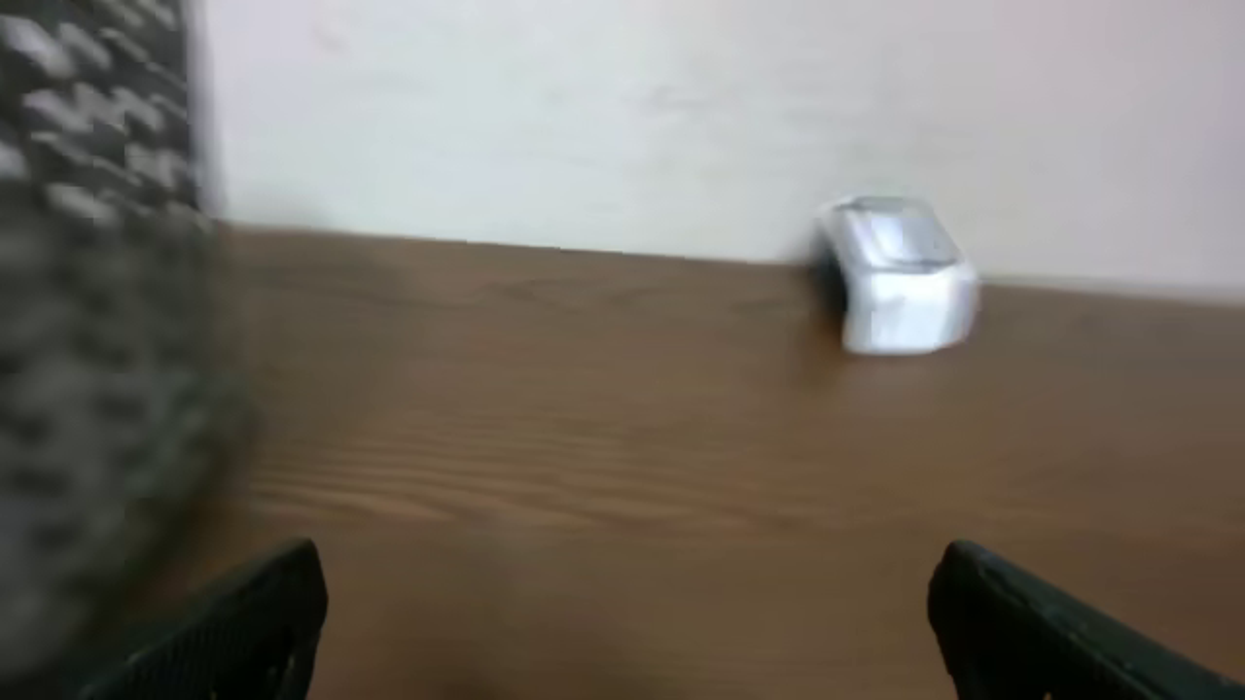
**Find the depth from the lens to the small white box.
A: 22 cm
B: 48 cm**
B

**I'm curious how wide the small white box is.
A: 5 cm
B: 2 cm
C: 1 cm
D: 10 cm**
D

